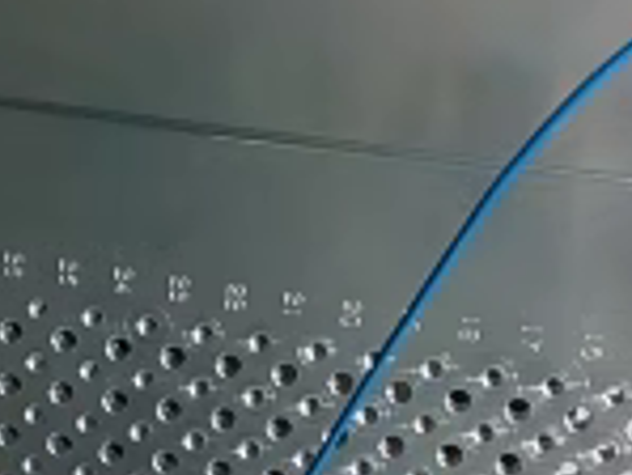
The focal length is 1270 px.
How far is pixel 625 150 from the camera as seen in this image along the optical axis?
0.403 meters

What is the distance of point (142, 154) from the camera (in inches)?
16.87

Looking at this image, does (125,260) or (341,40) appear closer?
(341,40)

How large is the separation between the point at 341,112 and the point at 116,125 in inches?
2.97

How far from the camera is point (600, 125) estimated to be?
403mm

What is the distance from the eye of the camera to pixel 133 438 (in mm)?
451

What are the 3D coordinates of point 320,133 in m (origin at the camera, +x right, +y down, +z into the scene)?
(0.001, -0.033, 0.418)

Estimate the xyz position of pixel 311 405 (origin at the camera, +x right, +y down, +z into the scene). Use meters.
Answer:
(-0.001, 0.058, 0.441)

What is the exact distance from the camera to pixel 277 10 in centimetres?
41.2

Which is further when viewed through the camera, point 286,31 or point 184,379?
point 184,379

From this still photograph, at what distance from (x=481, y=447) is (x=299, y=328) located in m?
0.074

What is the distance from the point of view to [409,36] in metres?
0.407

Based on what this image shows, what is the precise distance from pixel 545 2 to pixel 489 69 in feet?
0.083

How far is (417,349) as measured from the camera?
0.427 m

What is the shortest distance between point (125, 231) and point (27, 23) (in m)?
0.074

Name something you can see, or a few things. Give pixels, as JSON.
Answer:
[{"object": "blue cable", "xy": [468, 235]}]

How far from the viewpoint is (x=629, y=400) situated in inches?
16.49
